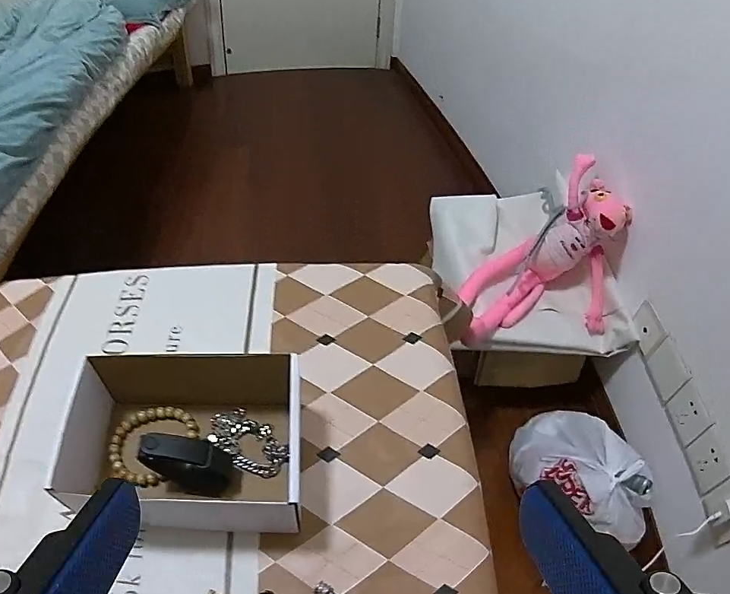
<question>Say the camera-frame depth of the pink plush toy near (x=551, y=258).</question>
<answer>Maybe 0.866 m.</answer>
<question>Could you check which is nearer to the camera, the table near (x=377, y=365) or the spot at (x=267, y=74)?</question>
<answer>Going with the table near (x=377, y=365).</answer>
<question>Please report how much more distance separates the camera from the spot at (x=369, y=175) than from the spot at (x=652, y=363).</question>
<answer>I'd say 0.816 m.</answer>
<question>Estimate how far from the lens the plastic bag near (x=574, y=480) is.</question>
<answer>The camera is 0.620 m from the plastic bag near (x=574, y=480).</answer>
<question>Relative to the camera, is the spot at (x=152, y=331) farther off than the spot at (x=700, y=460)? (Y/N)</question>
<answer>N</answer>
